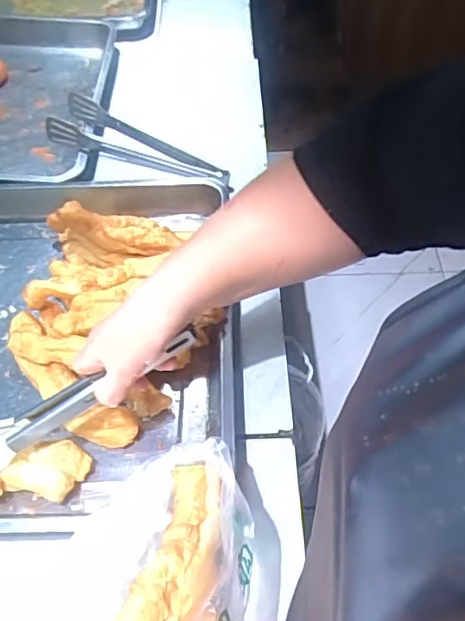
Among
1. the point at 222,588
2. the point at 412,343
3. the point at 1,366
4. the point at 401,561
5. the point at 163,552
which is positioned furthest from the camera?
the point at 1,366

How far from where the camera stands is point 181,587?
1.289 feet

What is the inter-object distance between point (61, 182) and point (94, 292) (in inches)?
9.59

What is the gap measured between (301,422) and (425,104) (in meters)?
0.83

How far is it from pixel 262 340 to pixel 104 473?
0.844 ft

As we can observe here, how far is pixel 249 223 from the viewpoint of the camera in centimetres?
41.6

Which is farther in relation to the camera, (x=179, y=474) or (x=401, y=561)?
(x=179, y=474)

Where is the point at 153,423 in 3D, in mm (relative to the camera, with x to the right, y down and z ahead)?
(-89, 128, 595)

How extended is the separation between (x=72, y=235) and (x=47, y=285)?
12.5 centimetres

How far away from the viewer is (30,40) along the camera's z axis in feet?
3.84

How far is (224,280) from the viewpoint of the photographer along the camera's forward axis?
0.44 metres

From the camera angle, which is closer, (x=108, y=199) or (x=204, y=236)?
(x=204, y=236)

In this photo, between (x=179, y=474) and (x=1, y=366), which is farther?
(x=1, y=366)

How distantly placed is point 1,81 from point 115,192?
1.582 feet

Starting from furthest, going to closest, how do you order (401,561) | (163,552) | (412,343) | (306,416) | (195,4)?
(195,4)
(306,416)
(163,552)
(412,343)
(401,561)

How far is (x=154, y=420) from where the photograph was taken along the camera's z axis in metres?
0.60

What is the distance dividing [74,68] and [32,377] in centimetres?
75.2

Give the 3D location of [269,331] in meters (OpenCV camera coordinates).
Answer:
(0.048, 0.029, 0.695)

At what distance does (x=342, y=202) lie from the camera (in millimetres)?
382

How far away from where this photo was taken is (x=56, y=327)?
633 mm

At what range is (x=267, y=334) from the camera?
0.69m

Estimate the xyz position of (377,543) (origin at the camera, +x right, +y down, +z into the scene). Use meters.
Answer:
(0.051, 0.082, 0.183)

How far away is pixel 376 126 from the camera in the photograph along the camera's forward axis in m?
0.36
